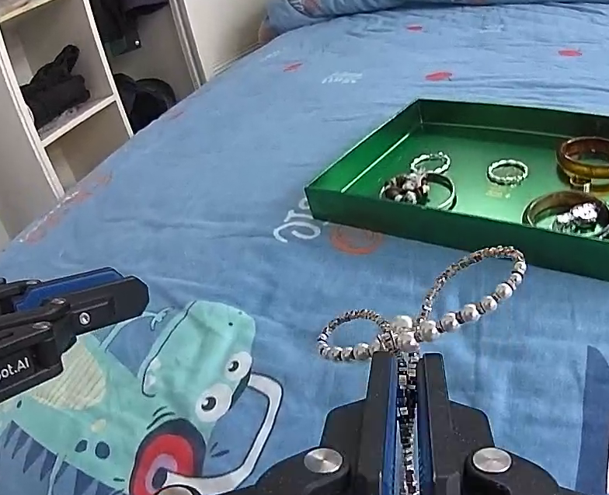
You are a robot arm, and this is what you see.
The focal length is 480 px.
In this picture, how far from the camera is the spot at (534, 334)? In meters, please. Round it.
Maybe 0.27 m.
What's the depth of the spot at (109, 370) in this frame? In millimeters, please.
Its depth is about 382 mm.
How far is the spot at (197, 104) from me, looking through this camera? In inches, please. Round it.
39 in or so.
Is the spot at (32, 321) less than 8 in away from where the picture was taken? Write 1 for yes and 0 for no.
1
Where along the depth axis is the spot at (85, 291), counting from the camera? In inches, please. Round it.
It's 8 in away.
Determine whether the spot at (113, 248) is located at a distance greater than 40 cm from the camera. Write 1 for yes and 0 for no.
1
